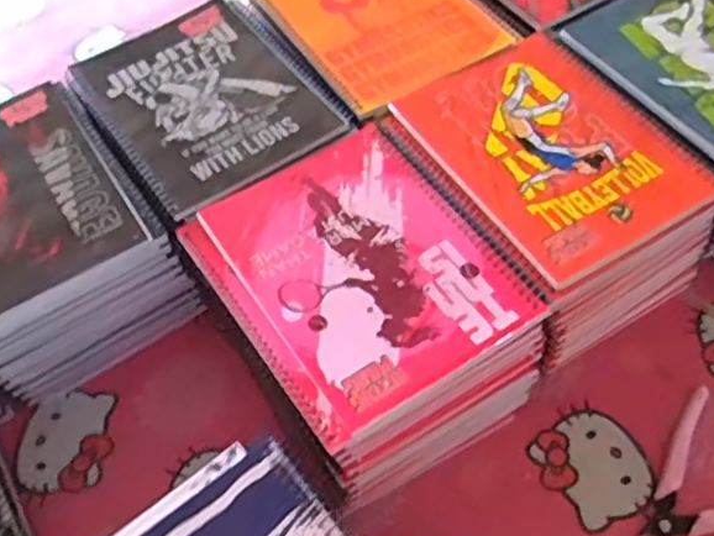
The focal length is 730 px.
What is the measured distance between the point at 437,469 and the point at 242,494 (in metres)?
0.171

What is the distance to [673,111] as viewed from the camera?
0.550m

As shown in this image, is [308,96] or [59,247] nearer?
[59,247]

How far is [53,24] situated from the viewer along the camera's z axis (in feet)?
2.707

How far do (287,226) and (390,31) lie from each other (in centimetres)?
21.6

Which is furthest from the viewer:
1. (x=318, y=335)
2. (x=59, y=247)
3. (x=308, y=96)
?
(x=308, y=96)

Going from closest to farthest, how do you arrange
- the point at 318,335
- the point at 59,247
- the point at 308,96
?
1. the point at 318,335
2. the point at 59,247
3. the point at 308,96

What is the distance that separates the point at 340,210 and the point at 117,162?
17.4 centimetres

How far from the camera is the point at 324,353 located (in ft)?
1.455

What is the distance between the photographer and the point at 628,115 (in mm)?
548

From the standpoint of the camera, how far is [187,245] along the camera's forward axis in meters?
0.505

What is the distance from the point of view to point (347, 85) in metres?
0.580

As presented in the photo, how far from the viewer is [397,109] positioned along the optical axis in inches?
21.97

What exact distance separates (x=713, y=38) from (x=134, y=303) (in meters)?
0.497

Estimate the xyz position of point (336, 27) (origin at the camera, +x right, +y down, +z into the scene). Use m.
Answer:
(-0.017, -0.200, 0.618)

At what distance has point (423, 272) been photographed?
0.476m

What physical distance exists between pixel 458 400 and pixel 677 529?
0.178 meters

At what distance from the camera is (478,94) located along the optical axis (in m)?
0.567

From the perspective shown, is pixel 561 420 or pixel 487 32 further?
pixel 487 32

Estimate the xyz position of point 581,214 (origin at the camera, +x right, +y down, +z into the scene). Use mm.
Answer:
(151, -36, 496)

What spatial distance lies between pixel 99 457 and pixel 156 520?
160 millimetres

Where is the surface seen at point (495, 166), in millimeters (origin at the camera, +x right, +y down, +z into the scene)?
(99, -72, 523)

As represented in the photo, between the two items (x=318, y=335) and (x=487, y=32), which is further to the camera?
(x=487, y=32)
